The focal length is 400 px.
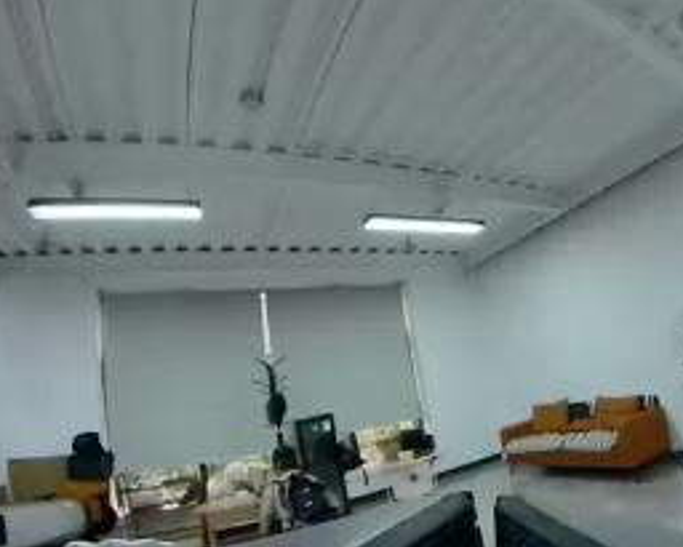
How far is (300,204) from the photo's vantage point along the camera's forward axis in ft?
12.245

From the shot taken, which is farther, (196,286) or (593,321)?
(196,286)

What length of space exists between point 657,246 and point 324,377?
379.3 cm

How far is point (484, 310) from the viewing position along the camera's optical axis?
16.972ft

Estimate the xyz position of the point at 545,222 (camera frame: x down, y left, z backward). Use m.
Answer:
(-0.608, -2.252, -4.102)

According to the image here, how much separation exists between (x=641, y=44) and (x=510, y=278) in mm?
3383

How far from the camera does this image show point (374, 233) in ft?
14.829

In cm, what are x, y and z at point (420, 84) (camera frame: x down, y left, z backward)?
(-116.6, -42.4, -233.1)

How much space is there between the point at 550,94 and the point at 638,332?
7.674 ft

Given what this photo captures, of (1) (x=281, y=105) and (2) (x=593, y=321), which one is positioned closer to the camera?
(1) (x=281, y=105)

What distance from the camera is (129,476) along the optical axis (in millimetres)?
3784

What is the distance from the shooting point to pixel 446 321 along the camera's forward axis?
206.20 inches

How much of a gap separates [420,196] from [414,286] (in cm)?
176.8

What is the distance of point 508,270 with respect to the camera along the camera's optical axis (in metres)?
4.728

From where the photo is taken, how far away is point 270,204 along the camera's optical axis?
12.084 ft

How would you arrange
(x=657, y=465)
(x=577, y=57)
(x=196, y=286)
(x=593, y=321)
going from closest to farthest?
(x=577, y=57) < (x=657, y=465) < (x=593, y=321) < (x=196, y=286)

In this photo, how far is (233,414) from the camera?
4.281 meters

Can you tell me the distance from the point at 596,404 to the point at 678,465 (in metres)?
1.053

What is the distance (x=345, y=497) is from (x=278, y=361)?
1622 mm

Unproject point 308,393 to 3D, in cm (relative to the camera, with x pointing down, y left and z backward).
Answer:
(133.3, 40.9, -455.4)

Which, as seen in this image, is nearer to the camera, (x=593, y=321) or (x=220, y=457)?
(x=593, y=321)

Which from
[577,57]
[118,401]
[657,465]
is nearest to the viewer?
[577,57]

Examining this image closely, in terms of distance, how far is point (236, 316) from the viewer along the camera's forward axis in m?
4.619
